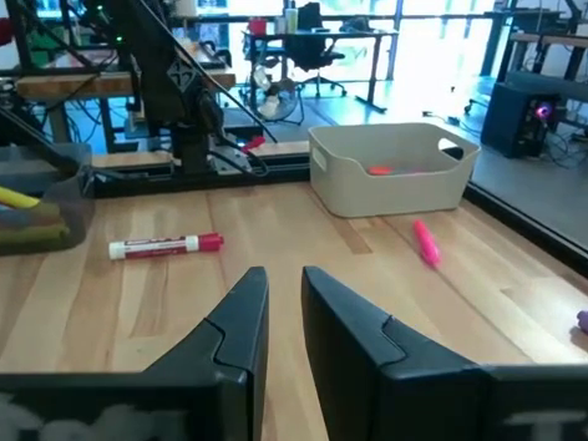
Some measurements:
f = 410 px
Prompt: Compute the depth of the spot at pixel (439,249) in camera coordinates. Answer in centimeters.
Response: approx. 46.5 cm

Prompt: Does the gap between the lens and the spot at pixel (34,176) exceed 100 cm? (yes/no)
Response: no

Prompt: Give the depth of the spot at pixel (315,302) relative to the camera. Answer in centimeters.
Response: approx. 9.2 cm

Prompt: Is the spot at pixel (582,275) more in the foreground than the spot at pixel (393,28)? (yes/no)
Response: yes

